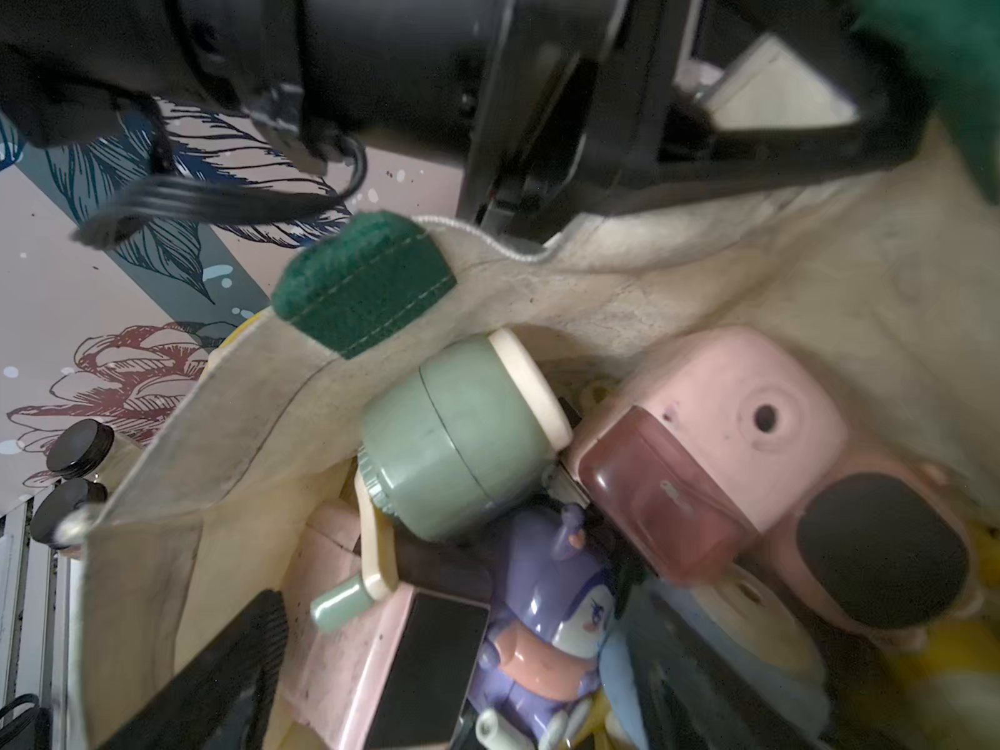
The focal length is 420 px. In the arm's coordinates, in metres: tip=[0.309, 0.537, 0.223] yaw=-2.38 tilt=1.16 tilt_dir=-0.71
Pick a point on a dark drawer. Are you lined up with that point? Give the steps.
Dark drawer: pixel (430, 673)
Where the gripper would land if lowered vertically: (510, 667)
Error right in the picture ≈ -0.025 m
Error up in the picture ≈ -0.004 m
Picture right, in the arm's axes = (cos(yaw), sin(yaw)) = (cos(-2.38), sin(-2.38)) = (-0.724, -0.690)
Picture up, in the arm's axes = (-sin(yaw), cos(yaw)) = (0.690, -0.724)
Move = error right × picture right + error up × picture up = -0.025 × (-0.724, -0.690) + (-0.004) × (0.690, -0.724) = (0.015, 0.020) m
Target = tip + move = (0.309, 0.537) + (0.015, 0.020) = (0.324, 0.557) m
Distance to move = √(0.015² + 0.020²) = 0.025 m
Lined up (within 0.02 m)? 0.025 ≥ 0.02, so no
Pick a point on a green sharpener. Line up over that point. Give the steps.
Green sharpener: pixel (457, 447)
Where the gripper would land if lowered vertically: (510, 667)
Error right in the picture ≈ -0.003 m
Error up in the picture ≈ 0.049 m
Picture right, in the arm's axes = (cos(yaw), sin(yaw)) = (cos(-2.38), sin(-2.38)) = (-0.724, -0.690)
Picture up, in the arm's axes = (-sin(yaw), cos(yaw)) = (0.690, -0.724)
Move = error right × picture right + error up × picture up = -0.003 × (-0.724, -0.690) + 0.049 × (0.690, -0.724) = (0.036, -0.033) m
Target = tip + move = (0.309, 0.537) + (0.036, -0.033) = (0.345, 0.504) m
Distance to move = √(0.036² + (-0.033)²) = 0.049 m
Lined up to begin with (within 0.02 m)? 0.049 ≥ 0.02, so no
